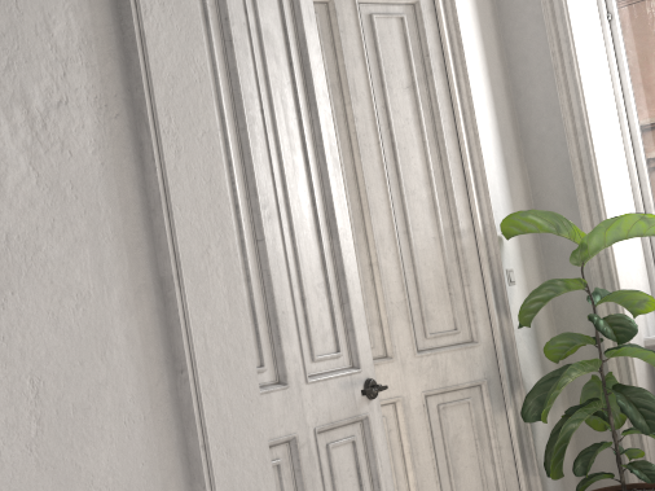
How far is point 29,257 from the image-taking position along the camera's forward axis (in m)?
2.97

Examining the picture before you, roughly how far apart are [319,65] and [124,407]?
1807 millimetres

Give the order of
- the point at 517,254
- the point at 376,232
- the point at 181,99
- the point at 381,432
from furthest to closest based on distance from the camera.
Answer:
1. the point at 517,254
2. the point at 376,232
3. the point at 381,432
4. the point at 181,99

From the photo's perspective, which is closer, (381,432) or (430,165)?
(381,432)

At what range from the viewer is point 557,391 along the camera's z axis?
518 cm

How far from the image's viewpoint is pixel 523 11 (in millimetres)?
5966

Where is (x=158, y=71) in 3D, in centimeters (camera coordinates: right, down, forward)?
(-53, -54, 358)

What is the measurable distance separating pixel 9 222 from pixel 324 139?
1703 millimetres

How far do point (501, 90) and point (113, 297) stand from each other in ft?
10.5

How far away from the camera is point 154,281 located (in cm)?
338

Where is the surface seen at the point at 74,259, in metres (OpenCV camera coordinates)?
(-0.70, 0.04, 3.12)

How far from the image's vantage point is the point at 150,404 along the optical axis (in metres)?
3.27

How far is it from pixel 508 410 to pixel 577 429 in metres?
0.75

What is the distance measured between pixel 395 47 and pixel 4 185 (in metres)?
2.71

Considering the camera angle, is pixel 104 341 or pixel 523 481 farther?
pixel 523 481

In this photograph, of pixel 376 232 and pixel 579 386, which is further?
pixel 579 386

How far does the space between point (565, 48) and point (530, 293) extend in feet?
4.45

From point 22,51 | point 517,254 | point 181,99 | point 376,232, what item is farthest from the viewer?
point 517,254

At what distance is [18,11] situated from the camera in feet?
10.2

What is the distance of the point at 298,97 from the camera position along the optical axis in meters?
4.32

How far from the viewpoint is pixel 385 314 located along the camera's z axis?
16.4 ft

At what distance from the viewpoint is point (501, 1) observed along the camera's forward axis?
19.8 feet

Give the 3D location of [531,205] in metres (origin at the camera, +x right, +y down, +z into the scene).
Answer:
(1.03, -0.20, 5.95)
